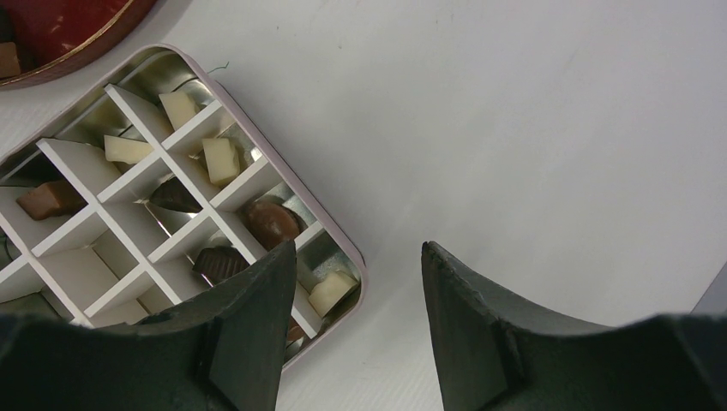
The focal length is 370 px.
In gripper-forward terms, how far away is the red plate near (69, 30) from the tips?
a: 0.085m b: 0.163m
b
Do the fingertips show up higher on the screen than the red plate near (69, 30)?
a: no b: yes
a
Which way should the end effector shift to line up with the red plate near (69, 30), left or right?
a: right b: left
b
